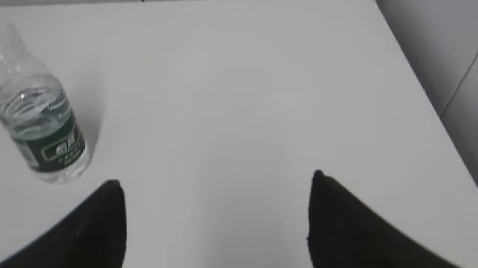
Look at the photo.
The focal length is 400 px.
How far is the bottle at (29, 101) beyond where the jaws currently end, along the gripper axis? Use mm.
Looks like 222 millimeters.
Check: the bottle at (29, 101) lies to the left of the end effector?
yes
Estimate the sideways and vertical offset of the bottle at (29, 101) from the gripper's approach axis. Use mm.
Shift 157 millimeters to the left and 58 millimeters down.
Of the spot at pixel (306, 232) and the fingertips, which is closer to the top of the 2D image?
The fingertips are closer to the top edge than the spot at pixel (306, 232).
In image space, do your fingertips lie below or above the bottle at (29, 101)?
In the photo, the fingertips are below the bottle at (29, 101).
